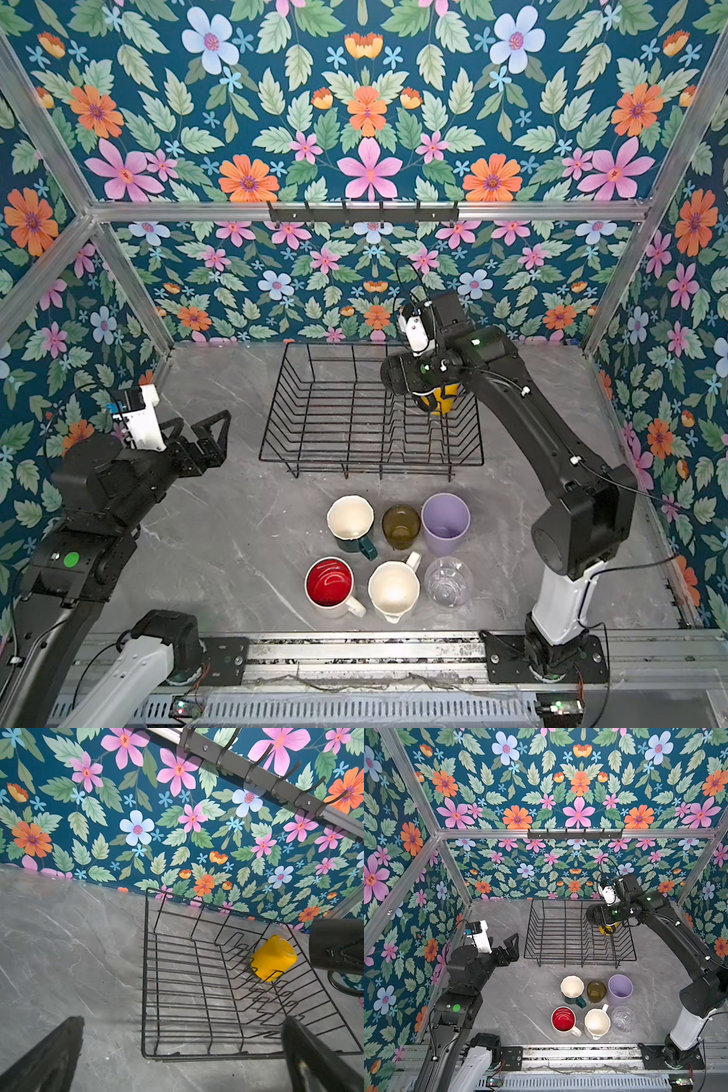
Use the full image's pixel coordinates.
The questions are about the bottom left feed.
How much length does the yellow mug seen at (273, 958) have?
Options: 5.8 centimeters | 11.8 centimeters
11.8 centimeters
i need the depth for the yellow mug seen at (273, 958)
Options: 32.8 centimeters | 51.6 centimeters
51.6 centimeters
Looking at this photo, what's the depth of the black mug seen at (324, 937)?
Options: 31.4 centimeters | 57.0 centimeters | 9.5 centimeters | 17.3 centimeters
31.4 centimeters
